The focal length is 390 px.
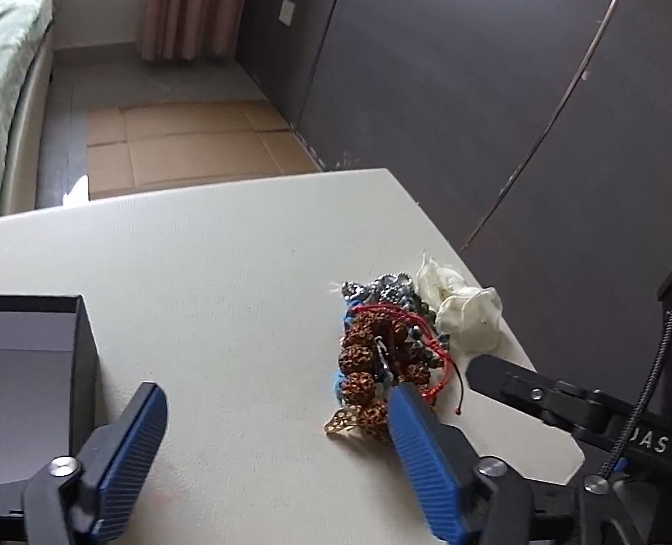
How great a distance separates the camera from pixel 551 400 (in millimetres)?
144

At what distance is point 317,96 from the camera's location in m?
1.125

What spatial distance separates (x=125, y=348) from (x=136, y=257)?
0.243 feet

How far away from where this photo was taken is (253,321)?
0.837ft

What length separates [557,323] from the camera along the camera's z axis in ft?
2.026

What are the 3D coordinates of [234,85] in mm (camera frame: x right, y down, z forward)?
(-386, -764, 1417)

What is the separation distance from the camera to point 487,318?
1.022 ft

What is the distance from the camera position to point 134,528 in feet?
0.483

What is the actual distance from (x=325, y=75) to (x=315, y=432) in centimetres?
109.1

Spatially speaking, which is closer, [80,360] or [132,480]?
[132,480]

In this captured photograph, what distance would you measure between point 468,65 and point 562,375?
61.0cm

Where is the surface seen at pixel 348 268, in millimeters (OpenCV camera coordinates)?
(10, -3, 314)

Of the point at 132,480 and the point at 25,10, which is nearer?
the point at 132,480

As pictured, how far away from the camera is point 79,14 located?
1065mm

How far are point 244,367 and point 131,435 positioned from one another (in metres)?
0.155

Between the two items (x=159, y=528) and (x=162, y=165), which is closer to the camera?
(x=159, y=528)

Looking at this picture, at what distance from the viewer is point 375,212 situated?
37.2 centimetres

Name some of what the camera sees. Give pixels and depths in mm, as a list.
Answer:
- white gauze pouch [462,307]: 295 mm
- white table [208,288]: 260 mm
- dark wall [526,34]: 545 mm
